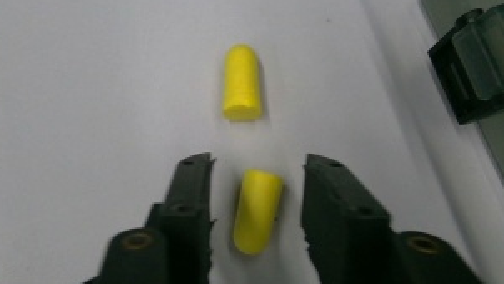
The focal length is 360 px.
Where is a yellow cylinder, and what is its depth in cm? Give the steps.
Position in the image: (262, 184)
Opposite edges: (248, 254), (265, 172)
Size in the image = sqrt((265 - 248)**2 + (254 - 172)**2) = 84 px
Actual size ~ 2.5 cm
Distance = focal length * actual size / size in the image = 360 * 2.5 / 84 = 10.7 cm
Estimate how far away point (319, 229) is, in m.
0.081
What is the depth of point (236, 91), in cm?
11.4
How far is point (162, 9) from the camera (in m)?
0.133
